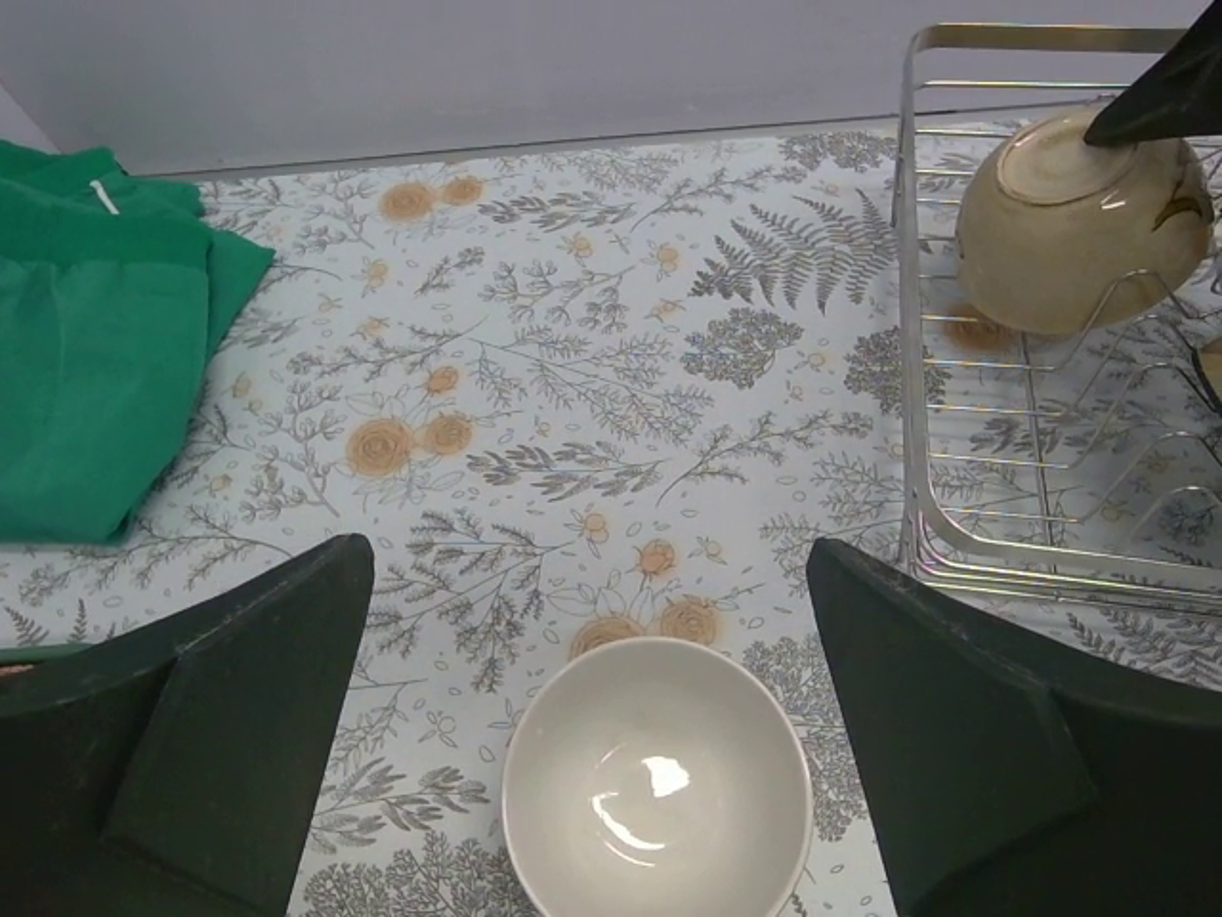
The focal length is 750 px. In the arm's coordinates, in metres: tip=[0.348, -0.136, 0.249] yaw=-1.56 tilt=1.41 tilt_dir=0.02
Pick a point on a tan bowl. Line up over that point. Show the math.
Tan bowl: at (1062, 214)
Spot straight below the gripper: (617, 756)
Gap right in the image ~ 0.209 m
Gap up in the image ~ 0.215 m
Image right, in the arm's axes = (cos(yaw), sin(yaw)) = (cos(-1.56), sin(-1.56)) = (0.011, -1.000)
Image up, in the arm's axes = (-sin(yaw), cos(yaw)) = (1.000, 0.011)
Move = gap right * image right + gap up * image up = 0.209 * (0.011, -1.000) + 0.215 * (1.000, 0.011) = (0.217, -0.207) m
New position = tip + move = (0.348, -0.136) + (0.217, -0.207) = (0.565, -0.343) m
Length of the move = sqrt(0.217**2 + (-0.207)**2) = 0.300 m
Lined up already (within 0.02 m)? 0.300 >= 0.02, so no
